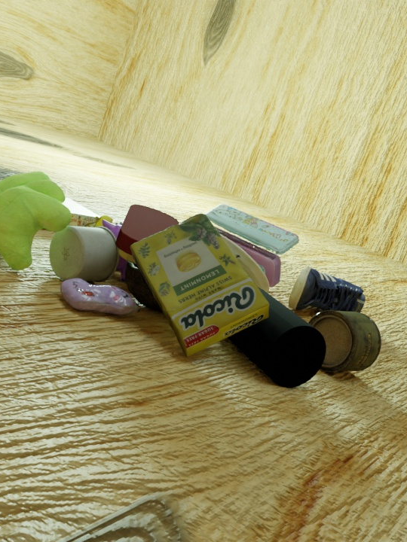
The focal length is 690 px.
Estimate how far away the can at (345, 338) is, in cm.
102.5
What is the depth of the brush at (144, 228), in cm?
104.4
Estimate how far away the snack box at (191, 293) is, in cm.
90.1
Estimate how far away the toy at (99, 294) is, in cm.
92.2
